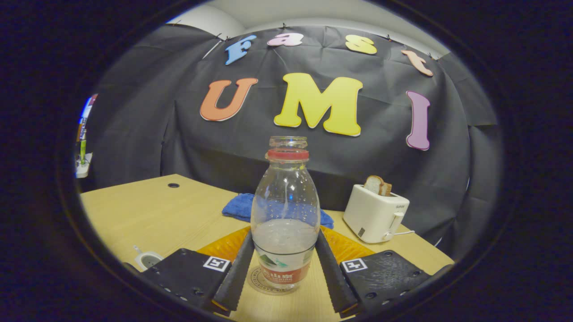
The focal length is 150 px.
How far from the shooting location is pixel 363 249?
0.260 feet

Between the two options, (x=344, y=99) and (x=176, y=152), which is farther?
(x=176, y=152)

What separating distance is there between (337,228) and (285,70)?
0.829m

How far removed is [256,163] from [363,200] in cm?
45.6

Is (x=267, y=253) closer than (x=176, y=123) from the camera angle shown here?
Yes

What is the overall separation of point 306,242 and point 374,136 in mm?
547

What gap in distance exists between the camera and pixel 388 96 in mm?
451

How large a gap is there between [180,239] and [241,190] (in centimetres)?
44.5

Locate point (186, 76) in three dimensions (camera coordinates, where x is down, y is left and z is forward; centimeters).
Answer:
(-81.1, 82.3, 71.0)

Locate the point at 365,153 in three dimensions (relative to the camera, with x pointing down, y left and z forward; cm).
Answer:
(-4.7, -30.5, 50.8)

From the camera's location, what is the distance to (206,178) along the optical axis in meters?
0.714

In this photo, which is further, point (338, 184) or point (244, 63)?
point (244, 63)

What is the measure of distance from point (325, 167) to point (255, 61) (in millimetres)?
823

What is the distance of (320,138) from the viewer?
55.8cm

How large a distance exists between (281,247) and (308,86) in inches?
26.49

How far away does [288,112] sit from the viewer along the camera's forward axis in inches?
23.14

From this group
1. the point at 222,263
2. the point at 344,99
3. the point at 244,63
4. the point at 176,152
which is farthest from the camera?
the point at 176,152

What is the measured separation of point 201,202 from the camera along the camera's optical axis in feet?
1.455

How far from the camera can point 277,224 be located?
0.326ft

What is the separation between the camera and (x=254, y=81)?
644 millimetres

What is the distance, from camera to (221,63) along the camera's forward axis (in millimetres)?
727

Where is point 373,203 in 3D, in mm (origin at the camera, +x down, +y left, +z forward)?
(126, -244, 343)

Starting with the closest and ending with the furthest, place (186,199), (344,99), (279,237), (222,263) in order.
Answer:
(222,263)
(279,237)
(186,199)
(344,99)
